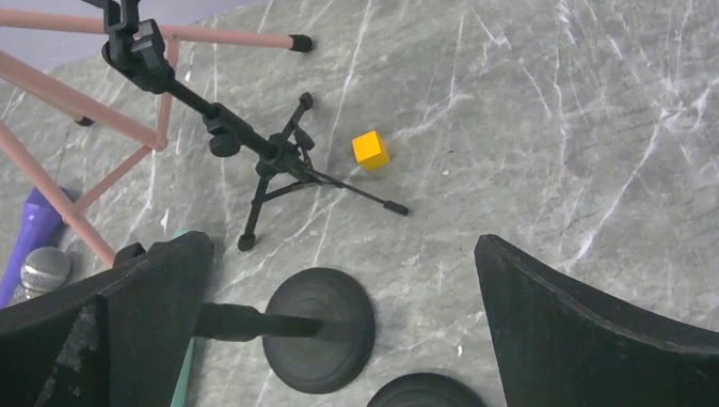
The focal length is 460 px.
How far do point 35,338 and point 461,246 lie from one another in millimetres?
359

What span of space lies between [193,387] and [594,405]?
0.466m

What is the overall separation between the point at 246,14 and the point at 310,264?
35.1 centimetres

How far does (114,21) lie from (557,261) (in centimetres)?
35.2

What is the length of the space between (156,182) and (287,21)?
256 millimetres

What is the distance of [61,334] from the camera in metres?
0.075

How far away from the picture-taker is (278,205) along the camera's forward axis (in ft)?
1.604

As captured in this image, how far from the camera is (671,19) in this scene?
38.3 cm

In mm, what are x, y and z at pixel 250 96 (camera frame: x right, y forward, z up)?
(-131, 550, 128)

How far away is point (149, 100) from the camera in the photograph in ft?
2.040

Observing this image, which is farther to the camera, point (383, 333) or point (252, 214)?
point (252, 214)

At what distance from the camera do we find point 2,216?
68.0cm

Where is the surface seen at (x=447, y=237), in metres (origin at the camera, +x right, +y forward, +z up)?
(0.077, 0.408, -0.030)

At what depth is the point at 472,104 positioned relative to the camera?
434 mm

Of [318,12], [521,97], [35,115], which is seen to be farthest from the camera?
[35,115]

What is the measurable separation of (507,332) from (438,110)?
0.351 metres

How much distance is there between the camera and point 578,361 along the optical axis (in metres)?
0.081

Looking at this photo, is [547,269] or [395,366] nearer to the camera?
[547,269]

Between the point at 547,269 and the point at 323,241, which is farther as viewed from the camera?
the point at 323,241

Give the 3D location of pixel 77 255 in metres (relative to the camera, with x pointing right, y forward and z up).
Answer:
(-0.361, 0.590, -0.067)

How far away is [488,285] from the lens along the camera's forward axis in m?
0.136

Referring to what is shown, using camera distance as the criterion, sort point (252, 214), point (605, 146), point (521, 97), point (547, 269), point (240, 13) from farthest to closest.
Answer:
point (240, 13) > point (252, 214) > point (521, 97) > point (605, 146) > point (547, 269)

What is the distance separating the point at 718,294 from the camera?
322 mm
